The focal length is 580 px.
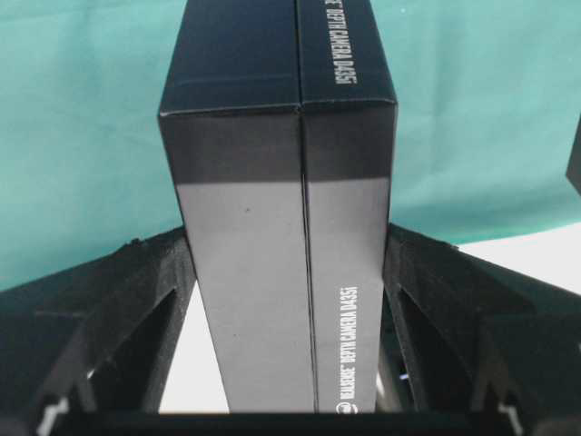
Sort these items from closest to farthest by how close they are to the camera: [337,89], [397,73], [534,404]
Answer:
[534,404]
[337,89]
[397,73]

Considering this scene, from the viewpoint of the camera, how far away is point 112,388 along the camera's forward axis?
0.398 feet

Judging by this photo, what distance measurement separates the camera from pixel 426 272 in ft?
0.409

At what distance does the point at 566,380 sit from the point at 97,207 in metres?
0.460

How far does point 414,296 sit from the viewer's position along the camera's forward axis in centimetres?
14.0

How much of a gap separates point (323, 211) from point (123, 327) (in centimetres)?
5.6

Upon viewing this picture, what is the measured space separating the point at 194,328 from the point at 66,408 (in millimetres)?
501

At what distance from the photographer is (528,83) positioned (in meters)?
0.480

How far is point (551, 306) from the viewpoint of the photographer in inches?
3.76

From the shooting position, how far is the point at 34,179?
47.7cm

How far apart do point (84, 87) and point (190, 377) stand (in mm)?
325

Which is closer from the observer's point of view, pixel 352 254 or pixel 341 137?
pixel 341 137

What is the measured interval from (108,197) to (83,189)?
2.1 centimetres

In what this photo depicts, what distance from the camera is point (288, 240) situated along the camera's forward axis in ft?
0.496

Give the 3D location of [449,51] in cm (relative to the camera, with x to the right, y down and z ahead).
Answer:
(13.3, -12.9, 45.7)

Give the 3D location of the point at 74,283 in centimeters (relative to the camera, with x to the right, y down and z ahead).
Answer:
(-4.0, 1.4, 11.1)

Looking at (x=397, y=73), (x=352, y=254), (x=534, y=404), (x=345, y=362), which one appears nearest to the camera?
(x=534, y=404)

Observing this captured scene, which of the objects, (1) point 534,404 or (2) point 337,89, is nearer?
(1) point 534,404

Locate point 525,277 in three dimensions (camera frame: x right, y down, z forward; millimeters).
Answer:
(47, 12, 112)

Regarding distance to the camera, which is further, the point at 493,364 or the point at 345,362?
the point at 345,362

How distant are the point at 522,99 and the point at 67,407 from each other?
1.575 ft

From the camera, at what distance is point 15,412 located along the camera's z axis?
78 millimetres

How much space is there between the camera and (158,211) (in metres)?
0.504
